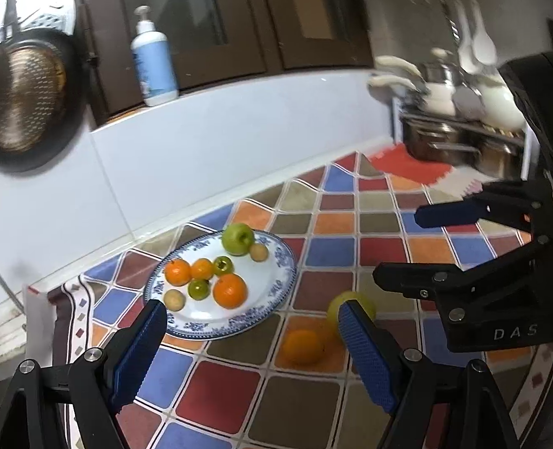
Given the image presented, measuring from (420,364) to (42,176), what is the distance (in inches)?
18.57

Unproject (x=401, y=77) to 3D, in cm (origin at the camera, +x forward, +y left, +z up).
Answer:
(57.9, -36.1, 41.3)

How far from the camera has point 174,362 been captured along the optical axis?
0.236 metres

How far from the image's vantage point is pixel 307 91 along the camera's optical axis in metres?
0.487

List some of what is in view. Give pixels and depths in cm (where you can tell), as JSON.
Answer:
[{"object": "blue-and-white plate", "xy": [281, 281], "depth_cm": 31.4}, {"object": "yellow-green apple", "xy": [333, 311]}, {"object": "green apple", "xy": [237, 237], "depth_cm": 36.6}]

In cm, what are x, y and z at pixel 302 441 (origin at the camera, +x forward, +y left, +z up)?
(15.4, -2.7, -17.4)

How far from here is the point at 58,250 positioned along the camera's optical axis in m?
0.320

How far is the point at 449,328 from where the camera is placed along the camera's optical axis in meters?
0.074

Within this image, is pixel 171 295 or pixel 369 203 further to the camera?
pixel 369 203

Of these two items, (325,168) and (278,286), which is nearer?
(278,286)

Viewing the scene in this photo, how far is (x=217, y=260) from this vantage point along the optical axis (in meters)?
0.339

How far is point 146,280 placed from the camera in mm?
367

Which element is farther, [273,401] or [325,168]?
[325,168]

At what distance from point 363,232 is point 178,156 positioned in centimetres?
32.4

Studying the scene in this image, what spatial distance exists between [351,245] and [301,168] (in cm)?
23.3

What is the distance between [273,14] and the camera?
0.440 metres

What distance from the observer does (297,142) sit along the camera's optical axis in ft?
1.703

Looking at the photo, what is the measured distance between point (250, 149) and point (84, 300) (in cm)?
40.9
